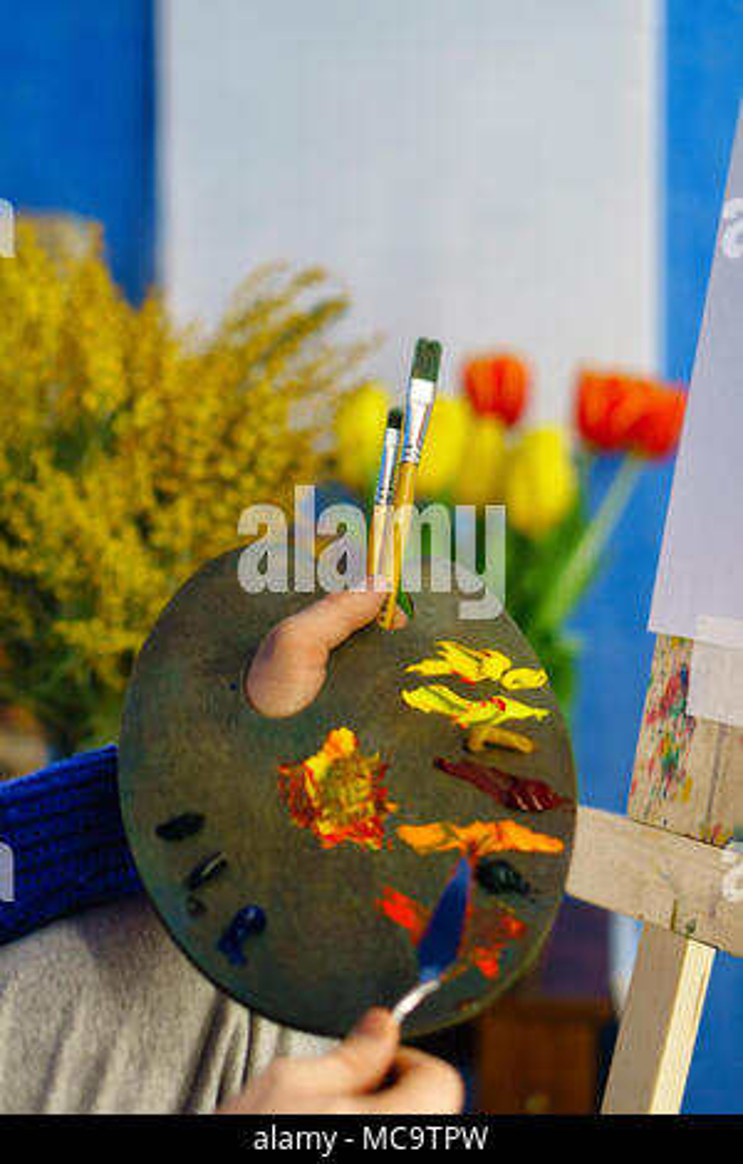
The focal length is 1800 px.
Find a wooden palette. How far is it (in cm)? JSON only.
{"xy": [347, 858], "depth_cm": 97.4}
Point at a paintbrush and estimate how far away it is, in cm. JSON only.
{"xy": [409, 469], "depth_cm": 106.6}
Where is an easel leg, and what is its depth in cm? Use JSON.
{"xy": [657, 1024], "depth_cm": 109.4}
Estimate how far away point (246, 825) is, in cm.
97.6
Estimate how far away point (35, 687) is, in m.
1.388
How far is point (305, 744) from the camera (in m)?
1.010
